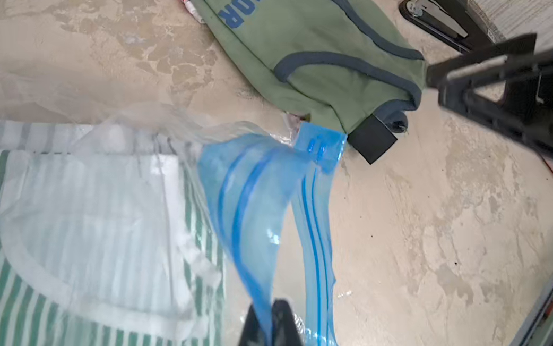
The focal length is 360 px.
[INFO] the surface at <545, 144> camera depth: 0.199 m.
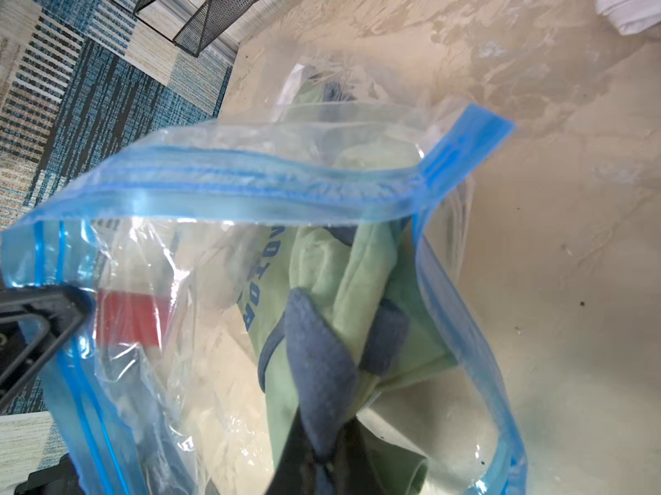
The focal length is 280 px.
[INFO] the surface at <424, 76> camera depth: 0.270 m.
